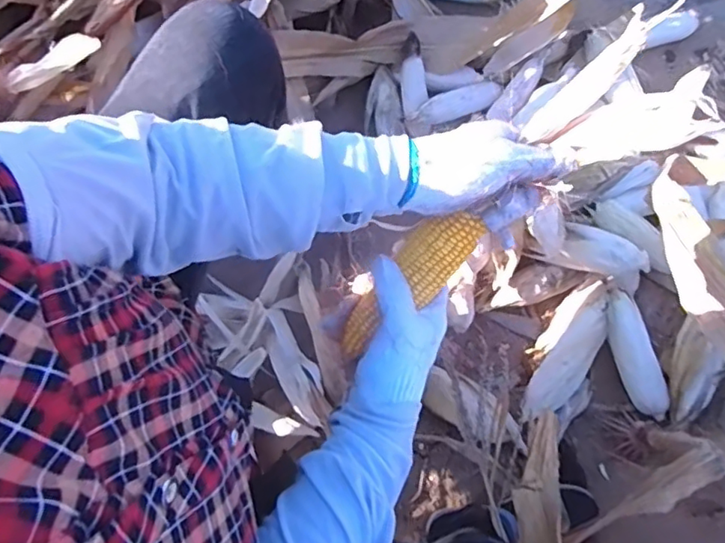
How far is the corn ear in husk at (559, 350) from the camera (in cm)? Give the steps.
Edge pixels: (600, 279), (527, 420)
Actual size ≈ 24.7 cm
Size in pixels = √((600 − 527)² + (420 − 279)²) = 159 px
Focal length ≈ 560 px
Distance from the camera = focal length × actual size ÷ size in pixels = 560 × 24.7 ÷ 159 = 87.0 cm
